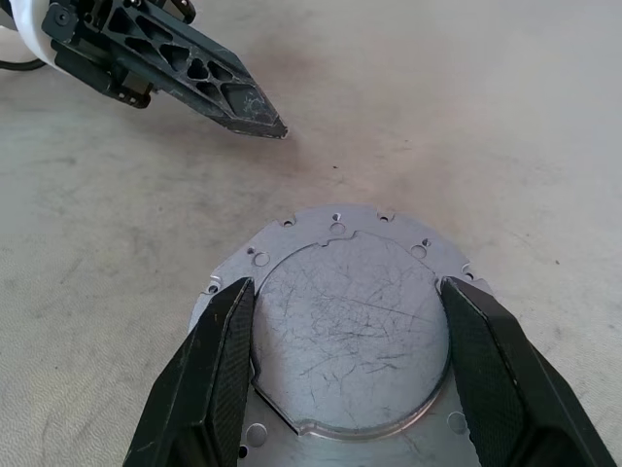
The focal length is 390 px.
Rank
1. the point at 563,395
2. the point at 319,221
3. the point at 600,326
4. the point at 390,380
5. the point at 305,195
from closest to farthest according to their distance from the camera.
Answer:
the point at 563,395 < the point at 390,380 < the point at 319,221 < the point at 600,326 < the point at 305,195

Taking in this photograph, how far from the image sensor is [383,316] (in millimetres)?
101

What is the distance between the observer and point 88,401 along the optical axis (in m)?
0.129

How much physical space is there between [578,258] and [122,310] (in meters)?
0.197

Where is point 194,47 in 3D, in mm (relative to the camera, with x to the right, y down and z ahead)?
(-44, -73, 152)

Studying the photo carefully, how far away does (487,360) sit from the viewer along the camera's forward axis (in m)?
0.077

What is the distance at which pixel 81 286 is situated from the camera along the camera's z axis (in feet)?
0.519

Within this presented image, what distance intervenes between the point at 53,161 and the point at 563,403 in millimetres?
239

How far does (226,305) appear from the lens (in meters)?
0.088

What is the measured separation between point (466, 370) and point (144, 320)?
0.117m

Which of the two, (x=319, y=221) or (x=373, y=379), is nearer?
(x=373, y=379)

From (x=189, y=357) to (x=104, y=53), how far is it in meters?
0.144

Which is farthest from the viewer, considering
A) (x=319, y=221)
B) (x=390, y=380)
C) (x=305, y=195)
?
(x=305, y=195)

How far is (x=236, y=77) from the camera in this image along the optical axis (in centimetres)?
15.9

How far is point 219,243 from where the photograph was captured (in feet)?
0.569

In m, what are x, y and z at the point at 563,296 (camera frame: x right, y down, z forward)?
(0.107, 0.027, 0.158)

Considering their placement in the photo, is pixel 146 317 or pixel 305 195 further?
pixel 305 195

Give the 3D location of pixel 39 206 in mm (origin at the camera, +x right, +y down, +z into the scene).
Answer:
(-130, -12, 186)

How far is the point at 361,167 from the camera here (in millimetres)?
205

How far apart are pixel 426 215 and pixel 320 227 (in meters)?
0.083

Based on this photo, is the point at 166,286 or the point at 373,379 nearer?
the point at 373,379

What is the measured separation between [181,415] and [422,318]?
0.209 feet

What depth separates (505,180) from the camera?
7.93 inches
